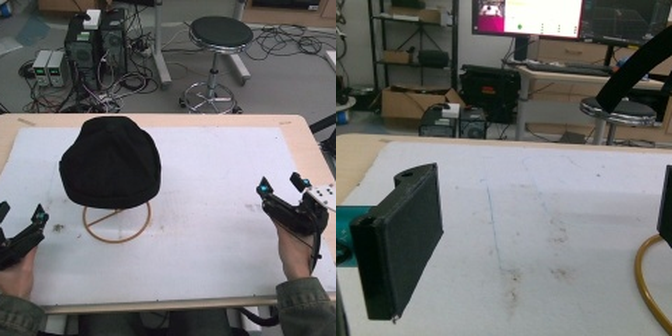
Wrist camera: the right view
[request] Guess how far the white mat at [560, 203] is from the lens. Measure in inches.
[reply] I'd estimate 12.7 inches.
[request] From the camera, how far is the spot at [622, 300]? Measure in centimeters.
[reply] Close to 20.8 centimeters.
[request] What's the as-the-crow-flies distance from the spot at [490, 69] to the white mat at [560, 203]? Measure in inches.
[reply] Best guess: 103.2 inches.
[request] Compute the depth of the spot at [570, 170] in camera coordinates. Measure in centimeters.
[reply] That's 40.3 centimeters.
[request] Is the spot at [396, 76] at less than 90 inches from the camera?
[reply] No.
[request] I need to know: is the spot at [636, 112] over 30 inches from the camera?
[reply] Yes.
